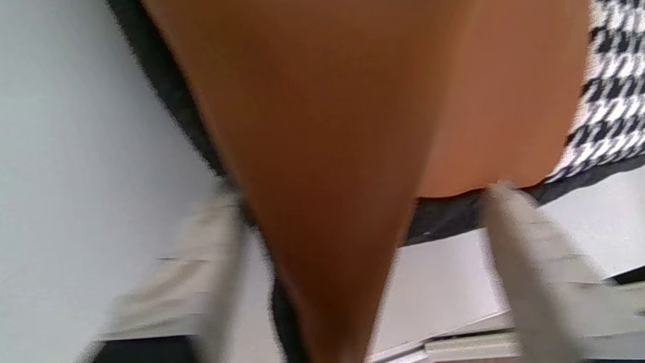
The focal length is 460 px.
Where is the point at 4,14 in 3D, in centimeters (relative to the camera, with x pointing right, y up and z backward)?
(-11.9, 6.3, -17.6)

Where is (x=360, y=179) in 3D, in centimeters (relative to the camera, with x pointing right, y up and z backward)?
(0.9, 0.0, -11.2)

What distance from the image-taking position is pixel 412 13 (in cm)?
11.4

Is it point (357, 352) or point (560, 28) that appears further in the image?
point (560, 28)

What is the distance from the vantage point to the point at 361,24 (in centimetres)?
11.0

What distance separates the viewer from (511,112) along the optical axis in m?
0.173

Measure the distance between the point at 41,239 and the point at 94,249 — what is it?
0.017 meters

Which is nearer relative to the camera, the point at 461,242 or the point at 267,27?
the point at 267,27

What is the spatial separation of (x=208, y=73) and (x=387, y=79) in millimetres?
42

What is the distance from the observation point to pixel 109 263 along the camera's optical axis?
16.6 centimetres

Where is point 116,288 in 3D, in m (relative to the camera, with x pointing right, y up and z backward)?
(-0.074, -0.039, -0.164)

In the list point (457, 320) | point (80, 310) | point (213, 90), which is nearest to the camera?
point (213, 90)

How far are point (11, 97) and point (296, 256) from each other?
0.425 ft

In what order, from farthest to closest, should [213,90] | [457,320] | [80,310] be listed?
[457,320] → [80,310] → [213,90]

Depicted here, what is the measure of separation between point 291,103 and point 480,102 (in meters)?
0.081

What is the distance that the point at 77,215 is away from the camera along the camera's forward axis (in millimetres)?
166

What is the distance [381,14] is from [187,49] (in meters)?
0.046

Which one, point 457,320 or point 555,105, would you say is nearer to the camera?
point 555,105

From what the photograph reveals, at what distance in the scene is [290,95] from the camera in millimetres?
107

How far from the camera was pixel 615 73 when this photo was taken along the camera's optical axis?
0.723 ft

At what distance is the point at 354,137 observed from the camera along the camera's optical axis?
4.36 inches

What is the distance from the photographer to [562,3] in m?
0.174

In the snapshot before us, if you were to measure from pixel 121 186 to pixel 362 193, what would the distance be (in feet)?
0.359
